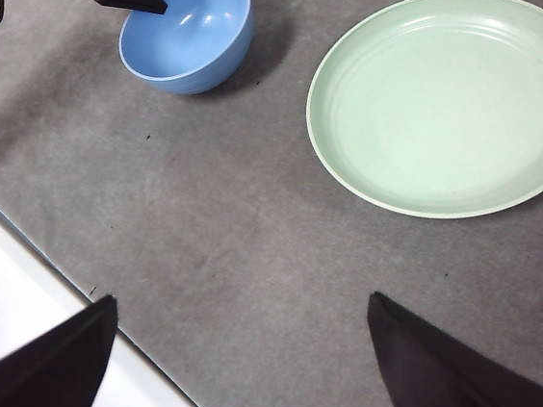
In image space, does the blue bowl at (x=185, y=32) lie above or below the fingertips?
Above
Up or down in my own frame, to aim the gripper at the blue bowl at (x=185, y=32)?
Up
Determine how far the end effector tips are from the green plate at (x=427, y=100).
29.8 centimetres
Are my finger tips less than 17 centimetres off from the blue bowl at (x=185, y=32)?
No
